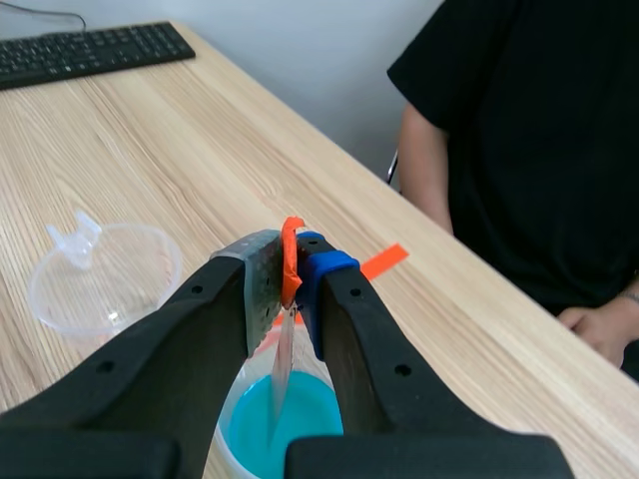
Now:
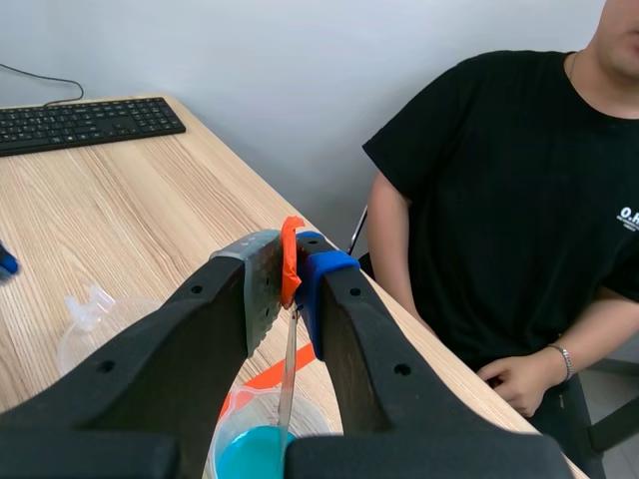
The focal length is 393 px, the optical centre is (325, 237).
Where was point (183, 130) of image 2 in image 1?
[192, 55]
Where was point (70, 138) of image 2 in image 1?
[68, 68]
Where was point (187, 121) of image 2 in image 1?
[196, 45]
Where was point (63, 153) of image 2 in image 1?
[61, 84]
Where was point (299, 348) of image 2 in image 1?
hidden
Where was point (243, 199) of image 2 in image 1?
[261, 124]
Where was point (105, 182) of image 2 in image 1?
[107, 112]
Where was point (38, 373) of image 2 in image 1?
[32, 315]
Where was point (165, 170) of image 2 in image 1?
[173, 97]
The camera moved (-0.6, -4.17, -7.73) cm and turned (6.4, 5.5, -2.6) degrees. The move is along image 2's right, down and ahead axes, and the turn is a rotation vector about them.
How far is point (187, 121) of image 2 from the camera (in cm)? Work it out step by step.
Match in image 1: (196, 45)
Lens distortion: small
With the camera's turn undone = (196, 45) rotated by (-6.4, -5.5, 2.6) degrees = (168, 85)
Disparity in y = 85 - 121 = -36 px
Pixels from centre = 85 - 237 = -152 px
Depth = (focal length · move down - pixels from centre · move ahead) / disparity = (393 · (-4.17) - (-152) · (-7.73)) / (-36) = (-1638.81 - 1174.96) / (-36) = -2813.77 / (-36) = 78.2 cm
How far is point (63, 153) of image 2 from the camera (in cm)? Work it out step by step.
Match in image 1: (61, 84)
Lens distortion: small
With the camera's turn undone = (61, 84) rotated by (-6.4, -5.5, 2.6) degrees = (21, 111)
Disparity in x = 21 - 63 = -42 px
Pixels from centre = 21 - 325 = -304 px
Depth = (focal length · move right - pixels from centre · move ahead) / disparity = (393 · (-0.6) - (-304) · (-7.73)) / (-42) = (-235.8 - 2349.92) / (-42) = -2585.72 / (-42) = 61.6 cm
